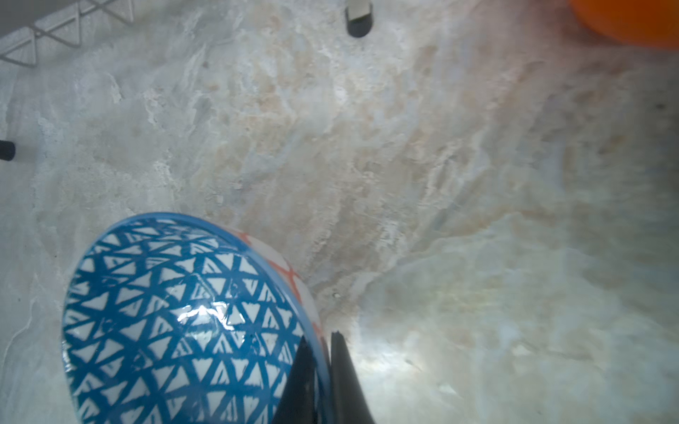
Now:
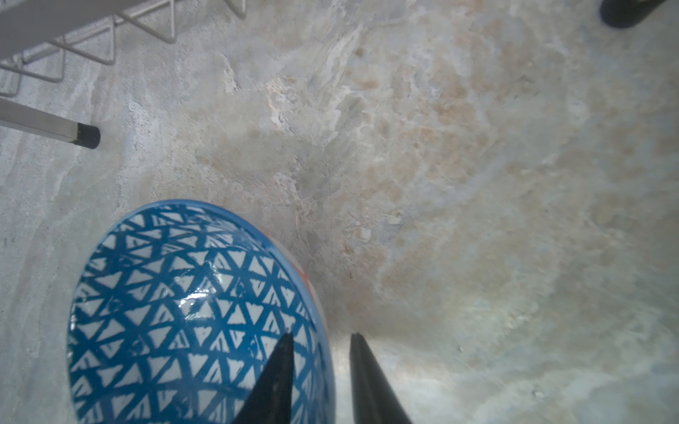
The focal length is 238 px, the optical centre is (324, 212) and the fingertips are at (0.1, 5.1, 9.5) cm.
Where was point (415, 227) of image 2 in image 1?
[251, 189]
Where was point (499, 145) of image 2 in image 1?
[298, 123]
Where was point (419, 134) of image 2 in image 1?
[248, 120]
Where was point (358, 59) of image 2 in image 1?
[205, 69]
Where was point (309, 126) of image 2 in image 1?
[176, 123]
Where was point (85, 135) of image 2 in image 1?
[2, 150]
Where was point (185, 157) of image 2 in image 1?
[86, 158]
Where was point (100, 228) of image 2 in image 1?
[20, 228]
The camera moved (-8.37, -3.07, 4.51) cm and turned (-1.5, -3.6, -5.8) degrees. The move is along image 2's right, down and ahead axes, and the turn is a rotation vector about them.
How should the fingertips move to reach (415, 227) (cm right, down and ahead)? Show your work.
Match in image 1: (251, 189)
Lens distortion: small
With the camera's turn undone = (251, 189) rotated by (1.5, 3.6, 5.8) degrees = (270, 177)
Shift in x = 270 - 415 = -145 px
Pixels from centre = 270 - 324 = -54 px
Depth = (focal length * move right - pixels from centre * move ahead) / shift = (238 * (-8.37) - (-54) * 4.51) / (-145) = (-1992.06 - (-243.54)) / (-145) = -1748.52 / (-145) = 12.1 cm
Right of the camera = (x - centre x) * depth / focal length = (415 - 324) * 12.1 / 238 = 4.6 cm
Down from the camera = (y - centre y) * depth / focal length = (227 - 212) * 12.1 / 238 = 0.8 cm
Offset = (right, down, depth) - fingertips = (4.6, 0.8, 12.1) - (0.1, 5.1, 9.5) = (4.5, -4.3, 2.6) cm
Would the fingertips close on that exact spot? no
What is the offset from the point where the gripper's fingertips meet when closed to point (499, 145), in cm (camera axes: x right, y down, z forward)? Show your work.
Match in image 1: (298, 123)
Lens distortion: small
With the camera's turn undone = (298, 123) rotated by (1.5, 3.6, 5.8) degrees = (322, 115)
Shift in x = 322 - 499 = -177 px
Pixels from centre = 322 - 324 = -2 px
Depth = (focal length * move right - pixels from centre * move ahead) / shift = (238 * (-8.37) - (-2) * 4.51) / (-177) = (-1992.06 - (-9.02)) / (-177) = -1983.04 / (-177) = 11.2 cm
Right of the camera ≈ 8.3 cm
Down from the camera ≈ -2.9 cm
Offset = (right, down, depth) - fingertips = (8.3, -2.9, 11.2) - (0.1, 5.1, 9.5) = (8.2, -8.0, 1.7) cm
Would the fingertips close on that exact spot? no
